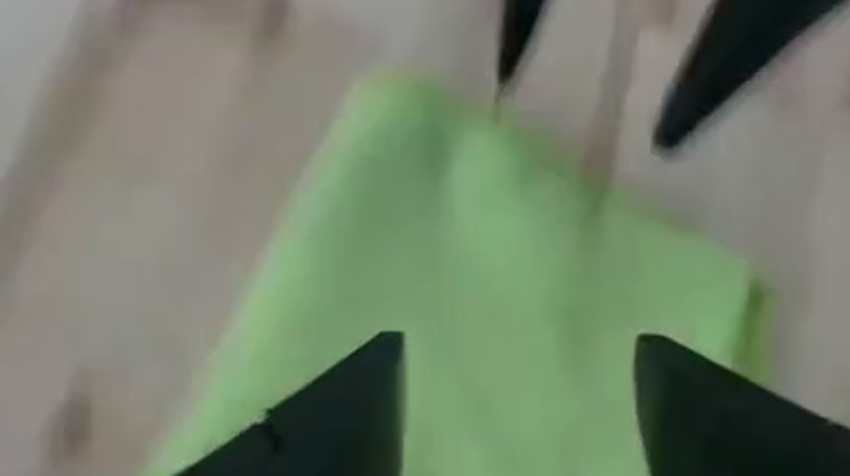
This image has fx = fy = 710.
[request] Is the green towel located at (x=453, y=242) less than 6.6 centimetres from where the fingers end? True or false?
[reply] False.
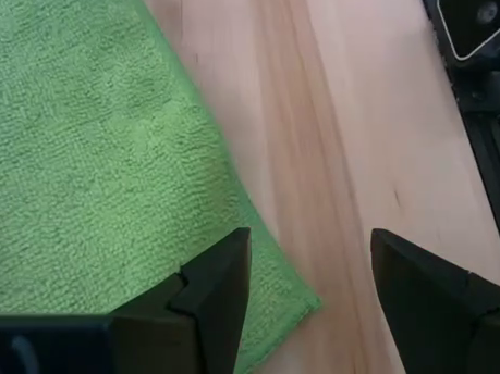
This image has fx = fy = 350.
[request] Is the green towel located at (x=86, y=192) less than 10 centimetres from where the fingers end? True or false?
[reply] True.
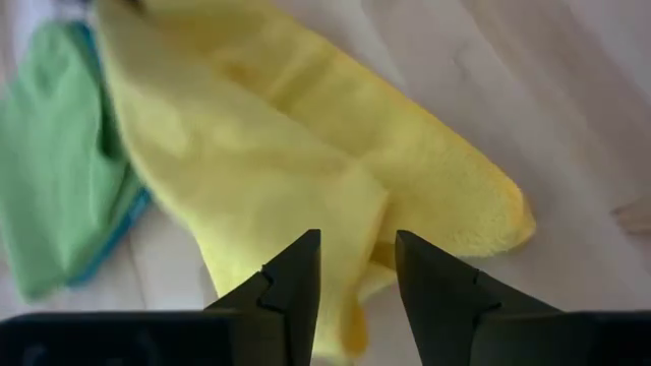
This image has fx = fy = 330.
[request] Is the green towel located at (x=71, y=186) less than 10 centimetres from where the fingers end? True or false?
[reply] False.
